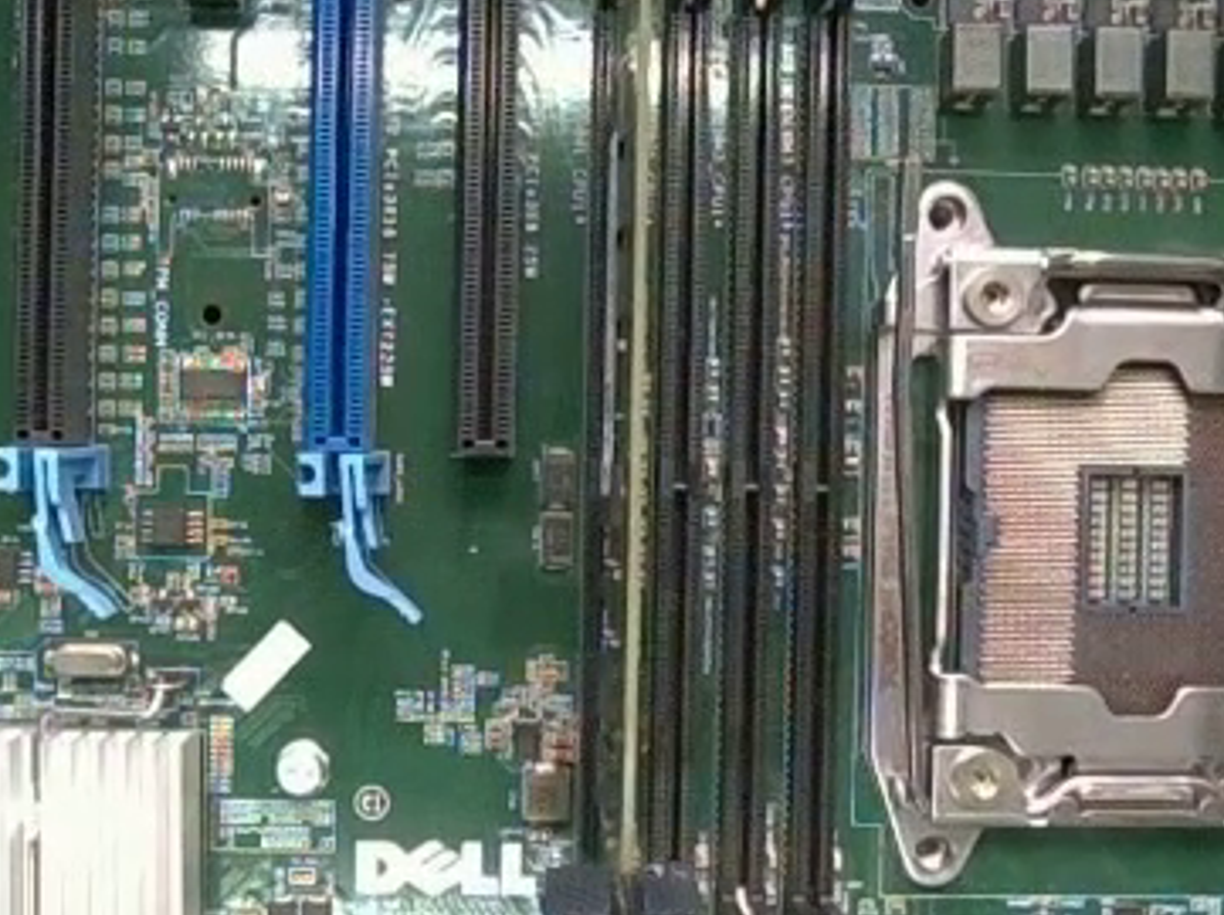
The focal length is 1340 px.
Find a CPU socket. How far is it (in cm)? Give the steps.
Pixel: (1120, 445)
Edge pixels: (1129, 255), (1129, 825)
Size in pixels = 825 - 255 = 570 px
Physical size ≈ 8.3 cm
Depth = focal length * physical size / size in pixels = 1340 * 8.3 / 570 = 19.5 cm
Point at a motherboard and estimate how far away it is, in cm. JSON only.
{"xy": [601, 225], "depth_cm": 19.4}
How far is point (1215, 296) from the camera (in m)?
0.196
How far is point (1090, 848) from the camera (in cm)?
19.8
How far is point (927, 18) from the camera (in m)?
0.196
